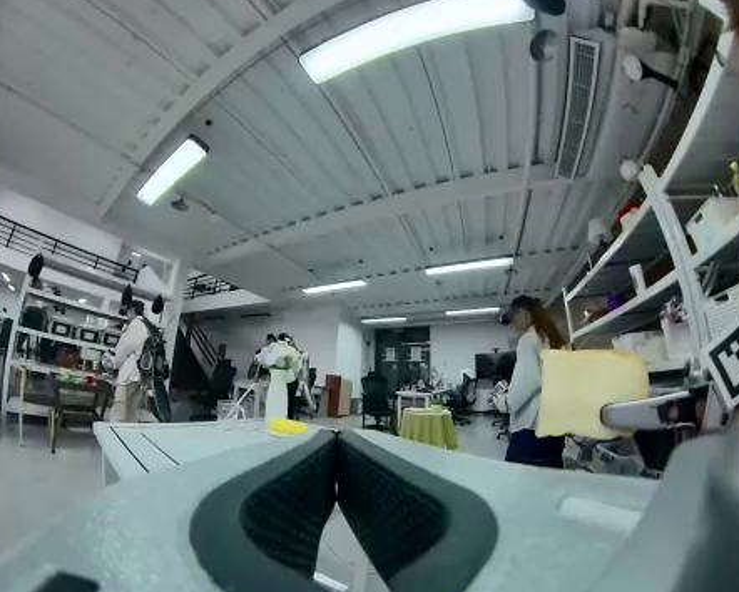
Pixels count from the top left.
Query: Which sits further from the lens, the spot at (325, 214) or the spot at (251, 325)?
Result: the spot at (251, 325)
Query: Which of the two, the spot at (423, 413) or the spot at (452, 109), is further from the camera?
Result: the spot at (423, 413)
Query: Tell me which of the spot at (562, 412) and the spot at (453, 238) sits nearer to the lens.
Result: the spot at (562, 412)
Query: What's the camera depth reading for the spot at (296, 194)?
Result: ~2.73 m
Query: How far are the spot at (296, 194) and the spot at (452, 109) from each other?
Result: ~1.82 m
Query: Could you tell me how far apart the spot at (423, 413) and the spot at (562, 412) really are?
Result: ~2.30 m
